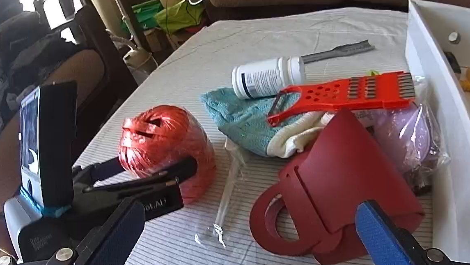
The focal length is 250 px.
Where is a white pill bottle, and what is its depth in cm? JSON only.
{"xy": [261, 78], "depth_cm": 31.7}
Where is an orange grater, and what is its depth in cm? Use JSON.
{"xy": [384, 91], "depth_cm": 20.8}
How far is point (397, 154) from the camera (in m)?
0.202
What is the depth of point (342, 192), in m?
0.172
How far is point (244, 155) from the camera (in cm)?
28.1
